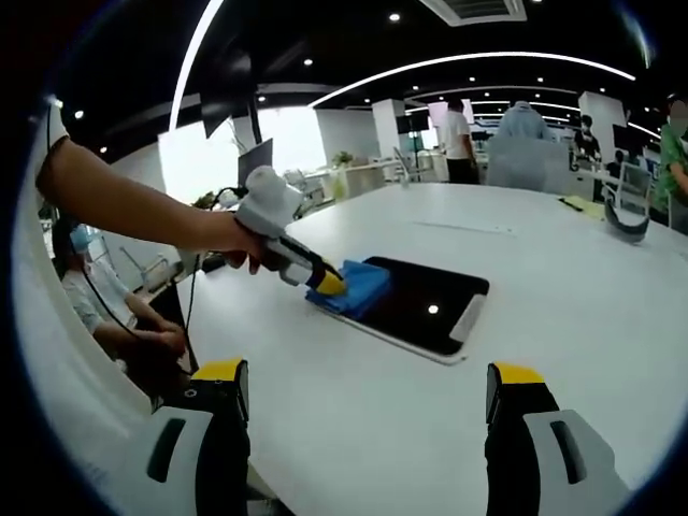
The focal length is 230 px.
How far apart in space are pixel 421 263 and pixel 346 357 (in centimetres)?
22.1

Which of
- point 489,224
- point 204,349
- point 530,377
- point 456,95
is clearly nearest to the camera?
point 530,377

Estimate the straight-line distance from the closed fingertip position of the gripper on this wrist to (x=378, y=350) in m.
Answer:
0.118

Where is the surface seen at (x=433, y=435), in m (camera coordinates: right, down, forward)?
(0.062, 0.140, 0.137)

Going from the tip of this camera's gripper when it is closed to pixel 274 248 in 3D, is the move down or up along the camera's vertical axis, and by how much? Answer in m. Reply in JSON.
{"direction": "up", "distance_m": 0.072}

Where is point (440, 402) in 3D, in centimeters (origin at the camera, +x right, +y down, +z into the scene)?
(7.4, 12.4, 16.4)

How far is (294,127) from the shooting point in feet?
14.534

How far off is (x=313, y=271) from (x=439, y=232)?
33.3cm

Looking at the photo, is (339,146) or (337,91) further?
(339,146)

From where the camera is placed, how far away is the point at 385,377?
8.00 inches

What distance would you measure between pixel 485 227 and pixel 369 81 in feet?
16.521

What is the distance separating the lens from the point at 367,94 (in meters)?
4.816

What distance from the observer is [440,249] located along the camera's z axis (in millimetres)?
425

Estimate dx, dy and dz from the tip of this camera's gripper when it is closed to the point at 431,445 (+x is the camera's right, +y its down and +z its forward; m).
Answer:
(0.048, 0.089, 0.001)

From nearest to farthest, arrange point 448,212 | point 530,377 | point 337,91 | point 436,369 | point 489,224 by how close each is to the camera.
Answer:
point 530,377 < point 436,369 < point 489,224 < point 448,212 < point 337,91

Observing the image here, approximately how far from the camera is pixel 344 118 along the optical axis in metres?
5.215

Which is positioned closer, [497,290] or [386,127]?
[497,290]

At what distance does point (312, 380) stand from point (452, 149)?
8.134ft

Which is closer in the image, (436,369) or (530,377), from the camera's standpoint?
(530,377)

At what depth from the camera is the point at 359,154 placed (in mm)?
5740

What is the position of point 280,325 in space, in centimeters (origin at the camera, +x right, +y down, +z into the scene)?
(-11.1, 9.0, 30.8)

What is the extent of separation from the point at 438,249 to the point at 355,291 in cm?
20.7

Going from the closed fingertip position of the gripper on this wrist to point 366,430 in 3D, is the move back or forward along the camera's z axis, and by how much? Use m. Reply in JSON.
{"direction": "forward", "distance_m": 0.027}

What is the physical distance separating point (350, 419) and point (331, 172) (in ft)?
14.719

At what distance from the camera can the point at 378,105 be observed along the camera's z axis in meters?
5.045

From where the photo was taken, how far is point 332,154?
5.215 meters

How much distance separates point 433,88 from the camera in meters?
4.242
